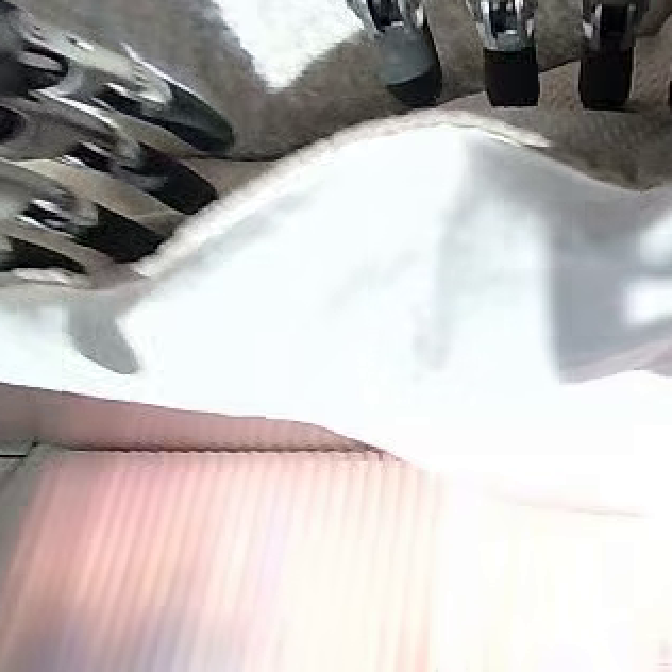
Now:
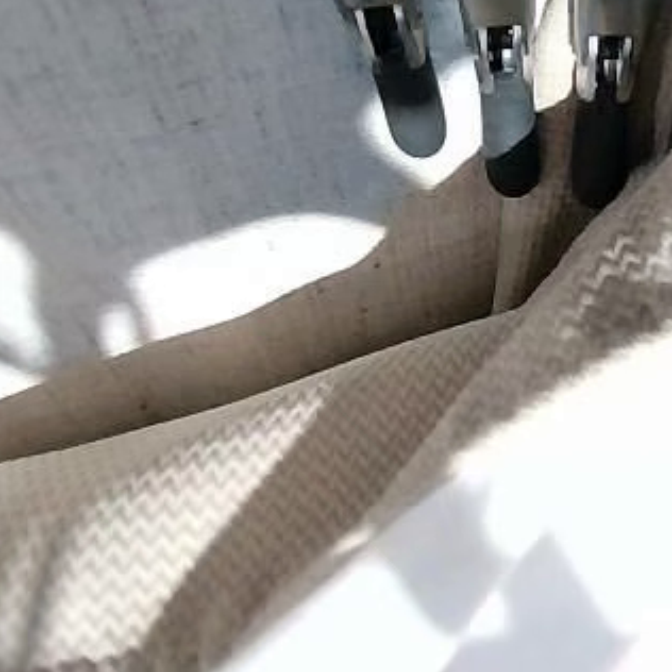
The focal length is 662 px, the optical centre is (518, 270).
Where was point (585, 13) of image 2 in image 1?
moved
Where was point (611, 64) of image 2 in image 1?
moved
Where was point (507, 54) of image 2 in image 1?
moved
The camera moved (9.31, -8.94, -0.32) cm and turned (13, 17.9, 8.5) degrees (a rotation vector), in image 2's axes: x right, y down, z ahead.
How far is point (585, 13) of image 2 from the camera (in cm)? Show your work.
Same point in image 1: it moved, so can't triangulate
Depth by eye ~ 12.5 cm
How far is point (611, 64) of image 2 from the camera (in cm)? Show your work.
Same point in image 1: it moved, so can't triangulate
Depth by eye ~ 13.3 cm
